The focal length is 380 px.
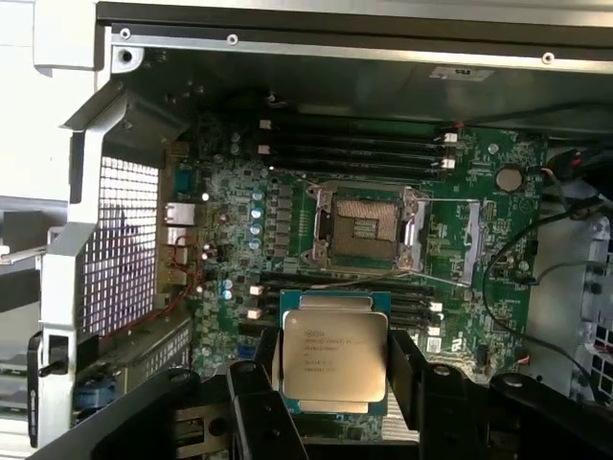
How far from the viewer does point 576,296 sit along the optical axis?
330 mm

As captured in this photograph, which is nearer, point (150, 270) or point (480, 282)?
point (150, 270)

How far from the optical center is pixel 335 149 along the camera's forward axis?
1.045ft

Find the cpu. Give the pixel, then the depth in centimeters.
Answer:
(332, 357), 13.8 centimeters

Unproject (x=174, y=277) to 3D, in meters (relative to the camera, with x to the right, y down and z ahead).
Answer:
(-0.111, 0.036, 0.319)

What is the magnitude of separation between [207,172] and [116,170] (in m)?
0.10

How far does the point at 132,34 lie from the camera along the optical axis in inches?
6.82

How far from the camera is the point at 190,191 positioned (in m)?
0.33

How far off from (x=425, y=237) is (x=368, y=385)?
0.21 metres

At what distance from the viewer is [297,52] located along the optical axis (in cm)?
16.8

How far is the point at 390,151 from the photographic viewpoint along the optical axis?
0.32m

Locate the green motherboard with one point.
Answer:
(226,244)

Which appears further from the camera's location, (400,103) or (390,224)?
(390,224)

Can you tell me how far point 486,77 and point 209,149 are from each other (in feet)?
0.72

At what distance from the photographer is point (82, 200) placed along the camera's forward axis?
194 mm

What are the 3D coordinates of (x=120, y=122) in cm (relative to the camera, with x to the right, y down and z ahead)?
(-9.6, -5.8, 19.4)

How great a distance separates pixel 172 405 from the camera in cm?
9.0

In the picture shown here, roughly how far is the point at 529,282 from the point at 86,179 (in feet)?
1.05

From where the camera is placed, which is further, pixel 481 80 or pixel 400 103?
pixel 400 103
